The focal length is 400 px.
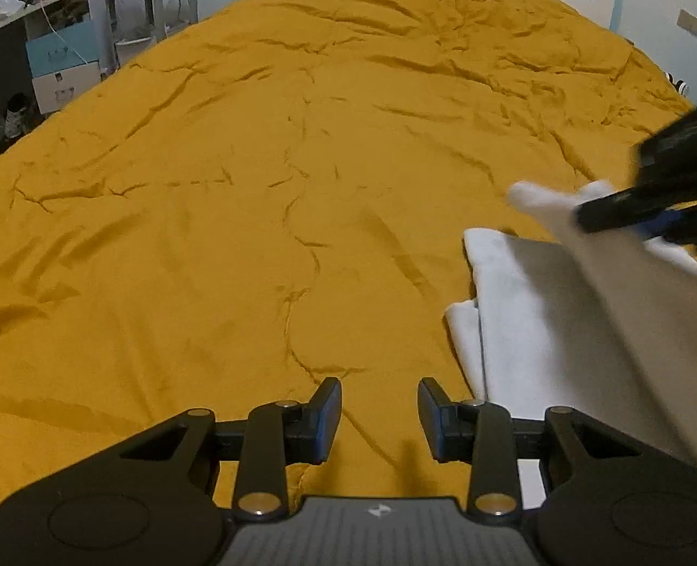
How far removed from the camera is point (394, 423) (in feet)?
0.69

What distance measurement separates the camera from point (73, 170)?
1.240ft

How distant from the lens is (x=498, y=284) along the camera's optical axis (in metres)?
0.26

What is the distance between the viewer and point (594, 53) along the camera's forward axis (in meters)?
0.85

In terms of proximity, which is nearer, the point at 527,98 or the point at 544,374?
the point at 544,374

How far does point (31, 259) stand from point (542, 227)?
47.4 centimetres

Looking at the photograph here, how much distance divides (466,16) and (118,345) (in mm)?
1154

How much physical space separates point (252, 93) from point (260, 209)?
0.33m

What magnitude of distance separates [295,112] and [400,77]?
24.7 cm

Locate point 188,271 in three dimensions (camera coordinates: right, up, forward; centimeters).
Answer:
(-11.8, 0.9, 27.9)

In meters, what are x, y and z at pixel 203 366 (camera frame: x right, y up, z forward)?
(-0.088, -0.049, 0.227)

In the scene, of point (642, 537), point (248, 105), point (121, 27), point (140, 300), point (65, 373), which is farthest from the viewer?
point (121, 27)

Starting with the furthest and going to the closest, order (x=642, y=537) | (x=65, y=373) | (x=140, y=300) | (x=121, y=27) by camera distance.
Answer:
(x=121, y=27) > (x=140, y=300) > (x=65, y=373) > (x=642, y=537)

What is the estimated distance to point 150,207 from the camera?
331 mm

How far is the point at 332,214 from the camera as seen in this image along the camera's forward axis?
13.25 inches

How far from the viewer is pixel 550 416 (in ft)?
0.29

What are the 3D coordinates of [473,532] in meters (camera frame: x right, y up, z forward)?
(0.019, -0.039, 0.051)

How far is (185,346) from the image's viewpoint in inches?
9.26

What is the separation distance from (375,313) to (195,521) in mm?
216

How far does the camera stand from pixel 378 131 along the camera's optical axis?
468 mm

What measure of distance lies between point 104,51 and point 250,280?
61.10 inches

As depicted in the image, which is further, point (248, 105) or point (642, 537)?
point (248, 105)

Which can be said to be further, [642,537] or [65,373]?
[65,373]
